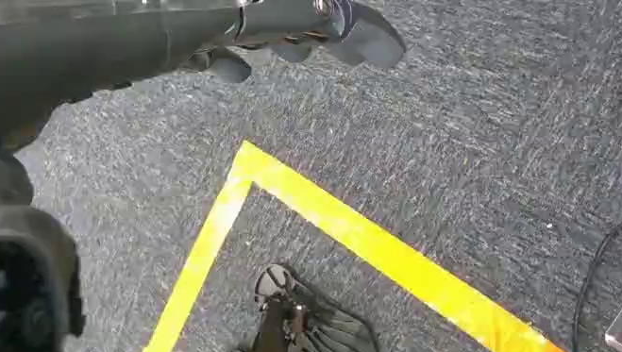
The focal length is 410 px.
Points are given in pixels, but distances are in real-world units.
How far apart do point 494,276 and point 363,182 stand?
0.199 meters

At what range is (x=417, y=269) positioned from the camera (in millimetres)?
541

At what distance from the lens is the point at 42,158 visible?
888mm

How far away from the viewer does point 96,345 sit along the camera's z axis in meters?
0.787

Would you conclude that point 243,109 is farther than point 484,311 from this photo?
Yes

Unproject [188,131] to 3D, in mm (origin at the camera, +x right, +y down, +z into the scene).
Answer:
(-215, -78, 711)

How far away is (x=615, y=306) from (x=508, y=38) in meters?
0.329

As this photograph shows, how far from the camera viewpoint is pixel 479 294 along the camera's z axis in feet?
1.669

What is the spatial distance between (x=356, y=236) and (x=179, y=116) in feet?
1.247

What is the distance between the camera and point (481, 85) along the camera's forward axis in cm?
51.9

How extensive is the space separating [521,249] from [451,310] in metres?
0.114

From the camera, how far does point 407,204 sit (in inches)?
21.65

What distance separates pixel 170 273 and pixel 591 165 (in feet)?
2.105

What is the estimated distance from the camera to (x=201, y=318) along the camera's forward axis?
2.240 ft

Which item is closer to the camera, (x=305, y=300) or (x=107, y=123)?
(x=305, y=300)

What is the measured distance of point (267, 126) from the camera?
0.644m

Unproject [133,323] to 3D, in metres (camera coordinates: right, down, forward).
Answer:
(-0.328, 0.272, 0.750)

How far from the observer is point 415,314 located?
53.8cm

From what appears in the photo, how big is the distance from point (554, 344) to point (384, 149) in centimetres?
30.3

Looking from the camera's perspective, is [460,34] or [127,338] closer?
[460,34]

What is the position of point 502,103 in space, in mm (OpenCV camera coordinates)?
(236, -90, 508)
